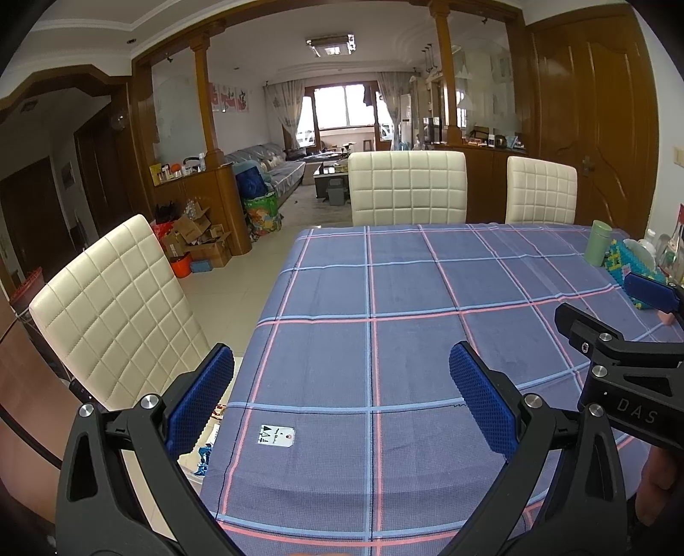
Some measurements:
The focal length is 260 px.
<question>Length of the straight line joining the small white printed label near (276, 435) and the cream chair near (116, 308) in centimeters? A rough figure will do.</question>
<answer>45</answer>
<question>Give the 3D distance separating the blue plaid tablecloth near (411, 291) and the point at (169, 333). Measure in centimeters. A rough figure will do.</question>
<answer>59</answer>
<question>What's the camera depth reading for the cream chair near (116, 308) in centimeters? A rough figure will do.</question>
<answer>41</answer>
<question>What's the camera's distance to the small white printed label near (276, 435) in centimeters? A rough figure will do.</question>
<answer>26</answer>
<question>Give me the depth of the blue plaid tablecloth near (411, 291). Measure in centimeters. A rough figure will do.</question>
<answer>48</answer>
